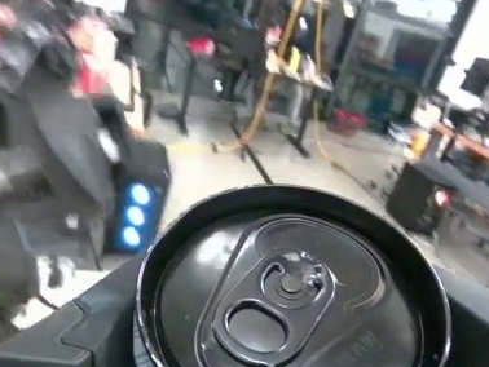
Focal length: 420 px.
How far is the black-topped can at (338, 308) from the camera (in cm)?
7.7
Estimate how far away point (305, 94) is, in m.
4.844
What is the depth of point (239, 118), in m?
4.920
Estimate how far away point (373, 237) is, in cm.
8.9
